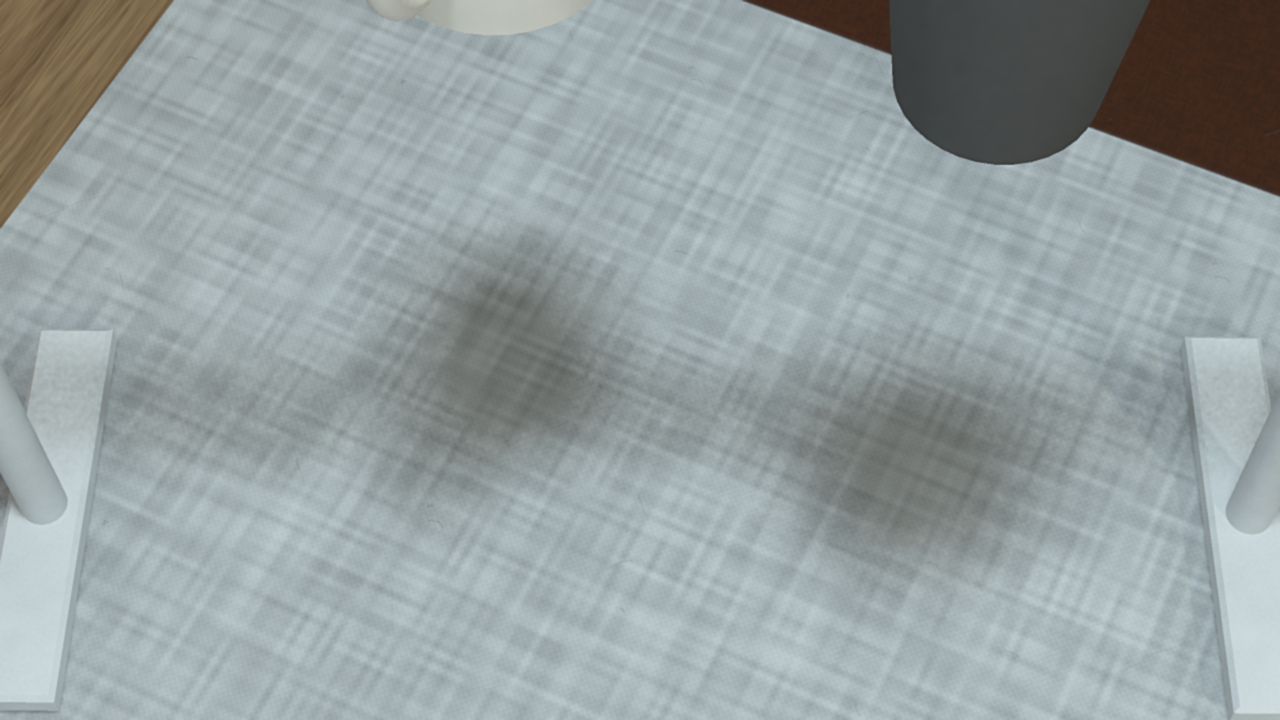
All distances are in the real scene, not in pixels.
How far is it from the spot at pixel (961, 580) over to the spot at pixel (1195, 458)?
0.107 m
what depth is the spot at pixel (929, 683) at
0.830 m
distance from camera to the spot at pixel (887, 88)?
0.972 m
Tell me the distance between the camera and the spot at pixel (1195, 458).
0.874 m
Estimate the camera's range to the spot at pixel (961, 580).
0.851 m
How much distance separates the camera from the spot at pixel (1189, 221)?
0.935 m
